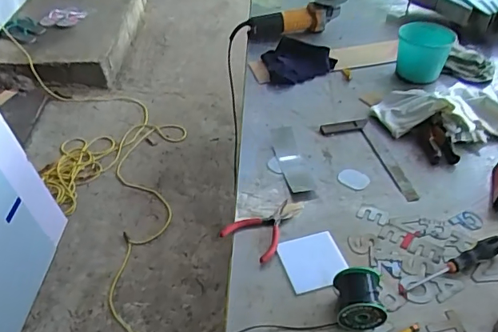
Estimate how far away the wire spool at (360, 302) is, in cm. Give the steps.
Endpoints: (360, 267), (360, 330)
Real size: about 9.5 cm
Size in pixels = 330 - 267 = 63 px
Focal length: about 490 px
Depth = focal length * real size / size in pixels = 490 * 9.5 / 63 = 73.9 cm
